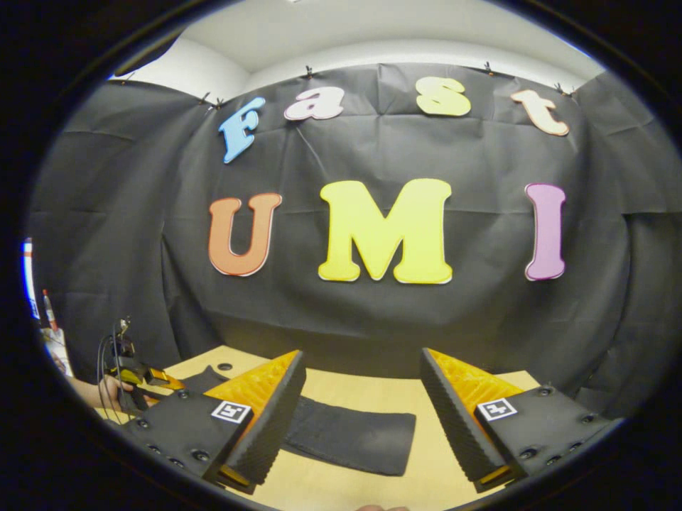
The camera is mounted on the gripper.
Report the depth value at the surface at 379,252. roughly 22.6 in
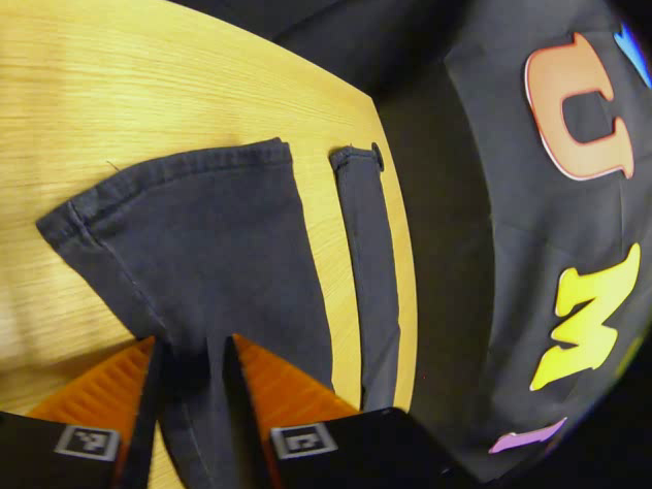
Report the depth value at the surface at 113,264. roughly 4.4 in
